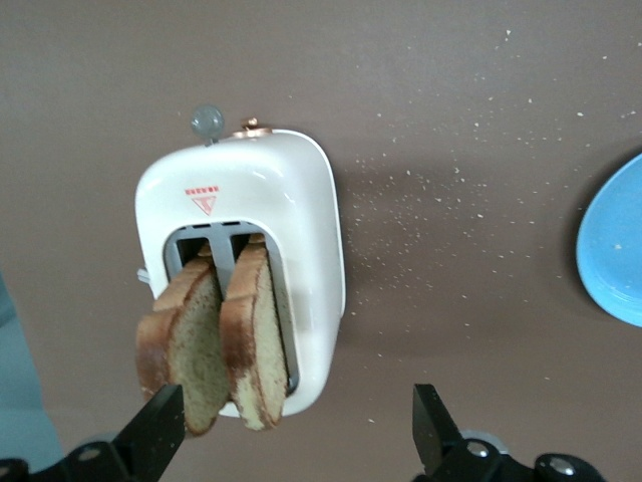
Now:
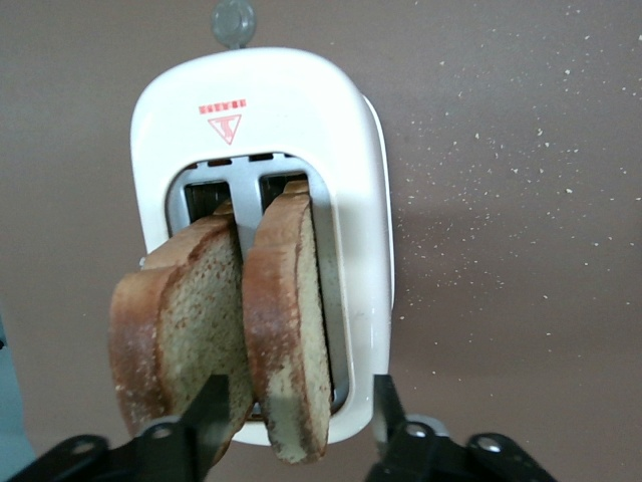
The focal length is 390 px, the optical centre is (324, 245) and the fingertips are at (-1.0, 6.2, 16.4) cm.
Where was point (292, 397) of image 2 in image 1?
[252, 392]
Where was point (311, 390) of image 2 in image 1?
[266, 386]
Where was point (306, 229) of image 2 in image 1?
[263, 275]
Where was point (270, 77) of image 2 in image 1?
[235, 171]
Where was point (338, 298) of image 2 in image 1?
[289, 318]
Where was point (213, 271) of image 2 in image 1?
[200, 304]
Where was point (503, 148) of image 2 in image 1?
[428, 182]
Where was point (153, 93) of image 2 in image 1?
[151, 178]
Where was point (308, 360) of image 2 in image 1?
[264, 368]
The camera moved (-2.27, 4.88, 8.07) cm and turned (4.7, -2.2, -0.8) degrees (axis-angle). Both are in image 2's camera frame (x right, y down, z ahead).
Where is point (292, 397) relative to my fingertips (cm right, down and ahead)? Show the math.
Match in image 1: (252, 392)
Lens distortion: small
Without the rotation = (252, 392) rotated by (-4.7, 2.2, 0.8) degrees = (263, 428)
Shift in y = 428 − 397 = 31 px
Pixels from centre = 428 − 245 = 183 px
Depth = (focal length × move down − pixels from centre × move ahead) ÷ shift = (390 × 4.88 − 183 × 8.07) ÷ 31 = (1903.2 − 1476.81) ÷ 31 = 426.39 ÷ 31 = 13.8 cm
Right of the camera = (x − centre x) × depth ÷ focal length = (292 − 324) × 13.8 ÷ 390 = -1.1 cm
Down from the camera = (y − centre y) × depth ÷ focal length = (397 − 245) × 13.8 ÷ 390 = 5.4 cm
Offset = (right, down, depth) − fingertips = (-1.1, 5.4, 13.8) − (-1.0, 6.2, 16.4) = (-0.1, -0.8, -2.6) cm
Between the fingers? maybe
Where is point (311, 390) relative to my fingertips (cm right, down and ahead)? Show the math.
Match in image 1: (266, 386)
Lens distortion: small
Without the rotation = (266, 386) rotated by (-4.7, 2.2, 0.8) degrees = (277, 422)
Shift in x = 277 − 311 = -34 px
Pixels from centre = 277 − 324 = -47 px
Depth = (focal length × move right − pixels from centre × move ahead) ÷ shift = (390 × (-2.27) − (-47) × 8.07) ÷ (-34) = (-885.3 − (-379.29)) ÷ (-34) = -506.01 ÷ (-34) = 14.9 cm
Right of the camera = (x − centre x) × depth ÷ focal length = (311 − 324) × 14.9 ÷ 390 = -0.5 cm
Down from the camera = (y − centre y) × depth ÷ focal length = (390 − 245) × 14.9 ÷ 390 = 5.5 cm
Offset = (right, down, depth) − fingertips = (-0.5, 5.5, 14.9) − (-1.0, 6.2, 16.4) = (0.5, -0.7, -1.5) cm
Between the fingers? yes
